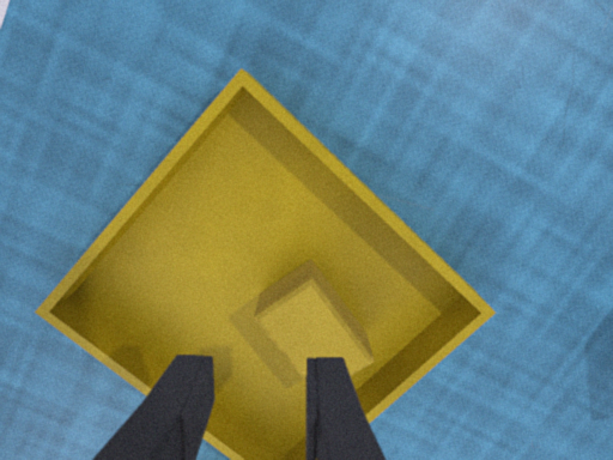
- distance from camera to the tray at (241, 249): 17.1 centimetres.
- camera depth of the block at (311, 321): 15.3 centimetres.
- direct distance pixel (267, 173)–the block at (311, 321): 5.6 centimetres.
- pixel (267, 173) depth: 16.3 centimetres.
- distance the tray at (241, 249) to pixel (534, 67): 12.4 centimetres.
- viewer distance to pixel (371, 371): 18.5 centimetres.
